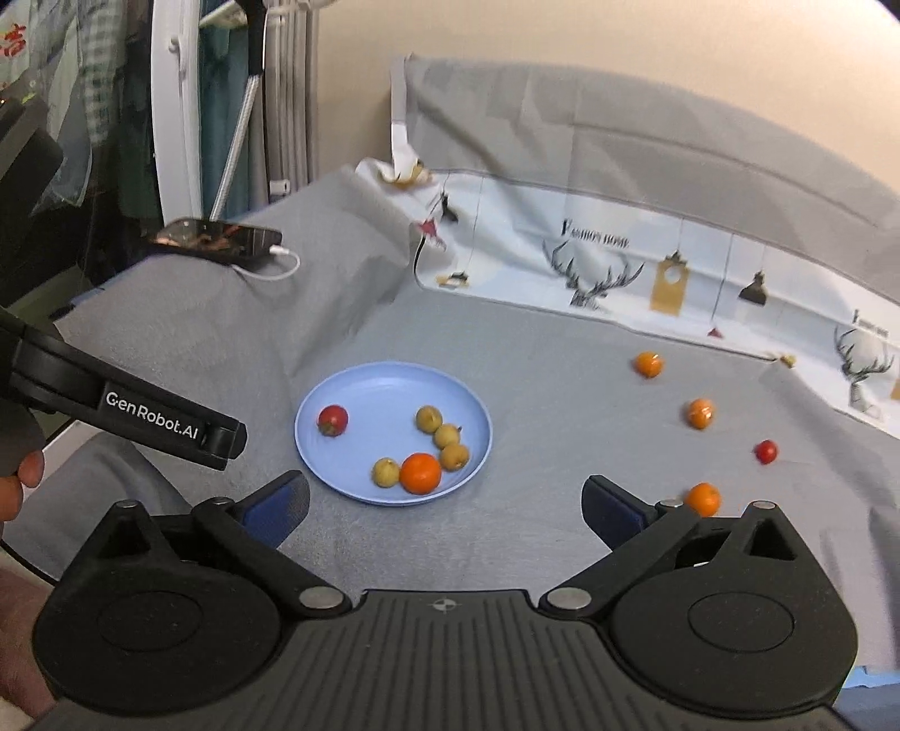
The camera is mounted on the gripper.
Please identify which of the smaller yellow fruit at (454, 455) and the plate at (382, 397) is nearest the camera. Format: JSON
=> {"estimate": "smaller yellow fruit"}
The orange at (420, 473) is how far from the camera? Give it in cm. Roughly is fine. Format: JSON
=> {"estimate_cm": 37}
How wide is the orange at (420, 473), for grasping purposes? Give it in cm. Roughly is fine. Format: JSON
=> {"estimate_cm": 4}
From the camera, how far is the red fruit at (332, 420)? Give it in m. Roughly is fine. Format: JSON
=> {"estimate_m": 0.41}
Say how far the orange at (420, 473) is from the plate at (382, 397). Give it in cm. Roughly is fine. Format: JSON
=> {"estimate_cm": 13}
